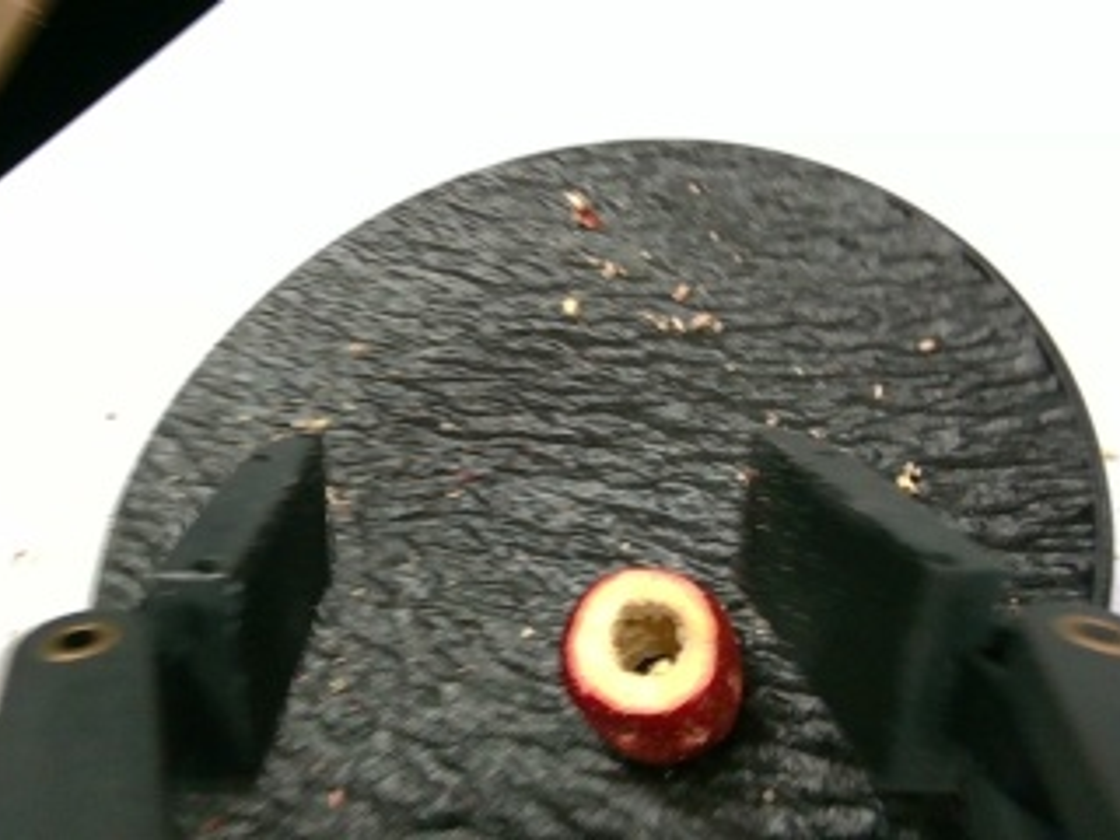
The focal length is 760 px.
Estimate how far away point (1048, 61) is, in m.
0.205
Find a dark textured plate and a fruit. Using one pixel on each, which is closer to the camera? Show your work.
Dark textured plate: at (540, 428), depth: about 18.2 cm
Fruit: at (652, 666), depth: about 12.6 cm
Compare the depths: 12.6 < 18.2
Closer to the camera: fruit
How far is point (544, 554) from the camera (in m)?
0.162
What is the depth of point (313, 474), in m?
0.094
